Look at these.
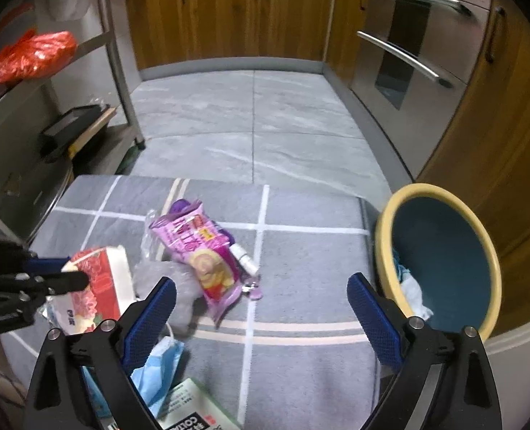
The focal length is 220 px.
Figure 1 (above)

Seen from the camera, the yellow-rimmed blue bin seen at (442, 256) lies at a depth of 324 millimeters.
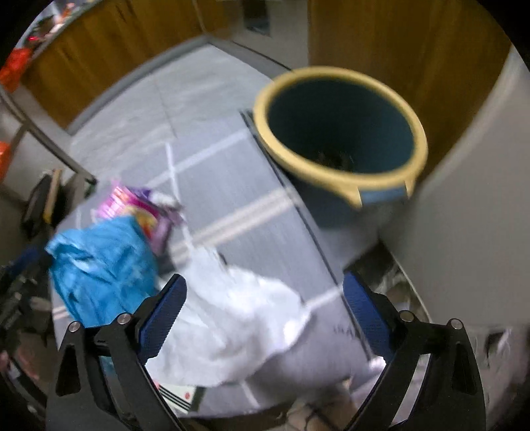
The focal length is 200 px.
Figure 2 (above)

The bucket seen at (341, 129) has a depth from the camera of 394 millimeters.
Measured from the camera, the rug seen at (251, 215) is 238 millimeters away.
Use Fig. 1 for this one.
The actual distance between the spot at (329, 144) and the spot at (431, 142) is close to 390 millimeters.
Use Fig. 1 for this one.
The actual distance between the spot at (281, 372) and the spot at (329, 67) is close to 1407 millimeters.
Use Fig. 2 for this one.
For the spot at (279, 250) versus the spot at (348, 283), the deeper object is the spot at (279, 250).
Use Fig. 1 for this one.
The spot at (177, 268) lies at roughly 194 millimeters from the camera.
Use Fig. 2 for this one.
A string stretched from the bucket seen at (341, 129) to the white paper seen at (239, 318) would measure 408 millimeters.
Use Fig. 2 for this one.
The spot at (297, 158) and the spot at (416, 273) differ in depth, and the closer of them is the spot at (297, 158).
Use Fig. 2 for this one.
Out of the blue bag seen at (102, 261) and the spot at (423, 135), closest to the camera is the blue bag seen at (102, 261).
